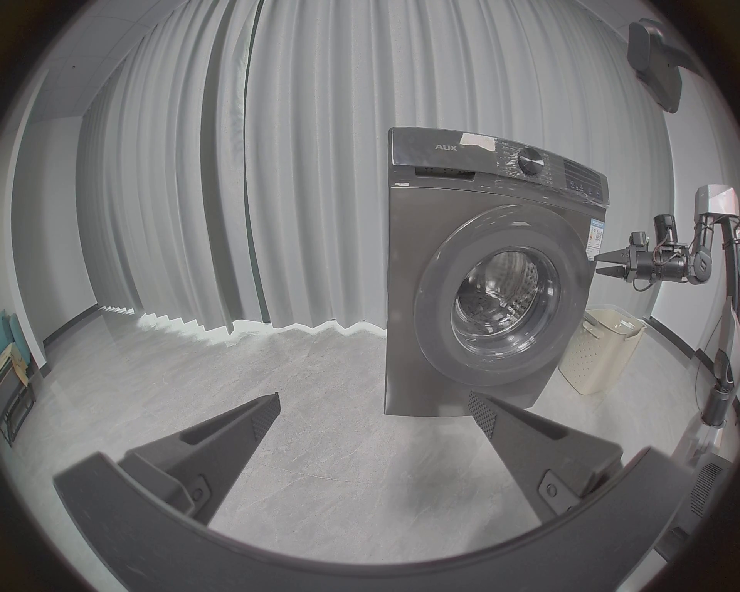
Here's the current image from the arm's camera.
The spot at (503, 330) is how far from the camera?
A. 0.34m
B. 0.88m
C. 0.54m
C
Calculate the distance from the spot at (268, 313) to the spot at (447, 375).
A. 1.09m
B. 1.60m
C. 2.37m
A
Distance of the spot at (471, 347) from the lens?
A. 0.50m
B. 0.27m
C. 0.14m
A
